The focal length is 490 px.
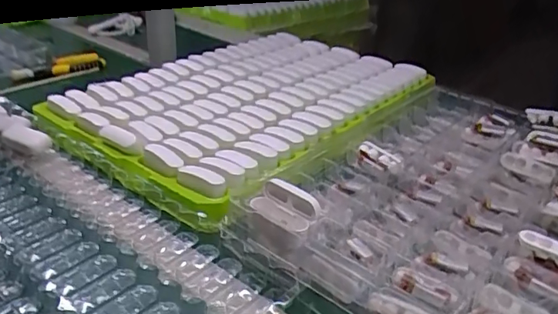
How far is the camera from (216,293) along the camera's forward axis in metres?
0.437

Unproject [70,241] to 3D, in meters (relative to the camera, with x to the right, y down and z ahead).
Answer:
(-0.210, 0.085, 0.496)

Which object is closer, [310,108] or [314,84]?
[310,108]

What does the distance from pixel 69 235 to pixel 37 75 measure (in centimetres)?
55.1

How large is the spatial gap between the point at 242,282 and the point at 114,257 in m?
0.127

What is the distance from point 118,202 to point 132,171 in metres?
0.052

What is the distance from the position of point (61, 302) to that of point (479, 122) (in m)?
0.538

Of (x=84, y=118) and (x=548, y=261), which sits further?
(x=84, y=118)

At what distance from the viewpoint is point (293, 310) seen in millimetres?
433

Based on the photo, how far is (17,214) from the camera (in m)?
0.540

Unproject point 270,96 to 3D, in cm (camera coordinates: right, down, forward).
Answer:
(-1.2, -9.2, 75.0)

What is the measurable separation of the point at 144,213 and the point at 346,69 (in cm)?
48.9

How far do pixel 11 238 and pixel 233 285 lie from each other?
9.47 inches

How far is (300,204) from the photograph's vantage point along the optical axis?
1.531ft

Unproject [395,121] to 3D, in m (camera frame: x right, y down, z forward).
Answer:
(0.164, -0.049, 0.694)

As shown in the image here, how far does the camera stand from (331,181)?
0.573m

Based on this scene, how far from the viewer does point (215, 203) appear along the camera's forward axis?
0.534 m

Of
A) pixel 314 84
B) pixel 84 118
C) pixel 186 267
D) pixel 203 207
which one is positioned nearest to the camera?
pixel 186 267

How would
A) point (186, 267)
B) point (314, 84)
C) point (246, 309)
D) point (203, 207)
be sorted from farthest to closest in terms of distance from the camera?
point (314, 84), point (203, 207), point (186, 267), point (246, 309)

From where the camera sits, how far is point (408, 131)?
687 millimetres

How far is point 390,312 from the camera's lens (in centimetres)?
42.4

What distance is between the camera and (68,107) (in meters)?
0.736

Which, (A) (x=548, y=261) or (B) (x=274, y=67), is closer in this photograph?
(A) (x=548, y=261)
